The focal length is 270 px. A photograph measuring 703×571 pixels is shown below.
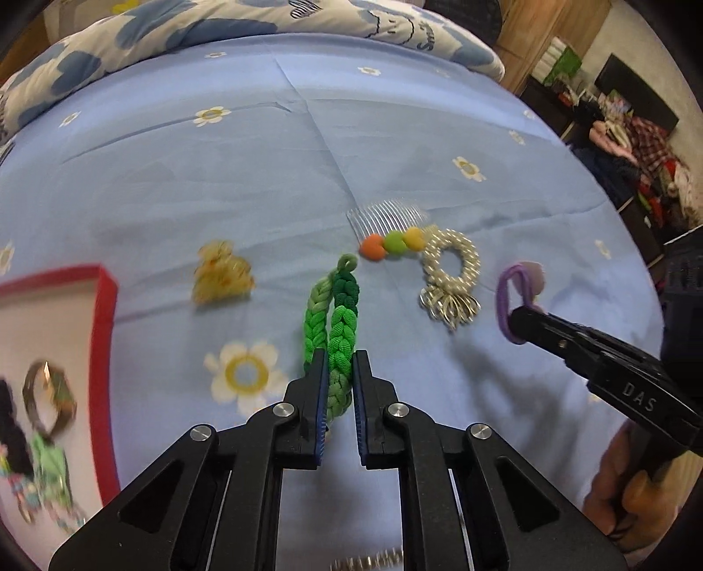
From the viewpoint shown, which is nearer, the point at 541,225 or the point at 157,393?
the point at 157,393

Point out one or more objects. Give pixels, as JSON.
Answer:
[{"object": "green braided hair tie", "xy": [333, 325]}, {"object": "silver chain", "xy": [369, 561]}, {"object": "watch", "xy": [45, 390]}, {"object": "red-rimmed box", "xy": [105, 333]}, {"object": "clear comb", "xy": [387, 217]}]

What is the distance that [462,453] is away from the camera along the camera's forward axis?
0.06 metres

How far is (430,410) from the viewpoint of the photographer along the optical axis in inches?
6.10

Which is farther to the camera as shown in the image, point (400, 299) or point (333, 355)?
point (400, 299)

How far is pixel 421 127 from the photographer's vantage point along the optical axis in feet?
1.05

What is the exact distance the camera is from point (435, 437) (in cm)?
6.5

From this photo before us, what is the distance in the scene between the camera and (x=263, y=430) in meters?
0.07

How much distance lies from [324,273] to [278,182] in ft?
0.32

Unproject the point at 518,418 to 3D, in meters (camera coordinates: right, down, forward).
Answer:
(0.139, 0.100, 0.159)

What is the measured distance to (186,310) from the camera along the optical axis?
0.516ft

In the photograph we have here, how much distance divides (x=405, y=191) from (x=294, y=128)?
0.14m

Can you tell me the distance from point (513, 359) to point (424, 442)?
6.70 inches

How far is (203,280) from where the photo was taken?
152 mm

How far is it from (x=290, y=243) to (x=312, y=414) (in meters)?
0.14

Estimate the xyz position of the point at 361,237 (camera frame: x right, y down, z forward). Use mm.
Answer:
(17, -40, 209)

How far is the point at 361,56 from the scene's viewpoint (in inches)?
17.85

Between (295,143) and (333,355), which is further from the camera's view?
(295,143)
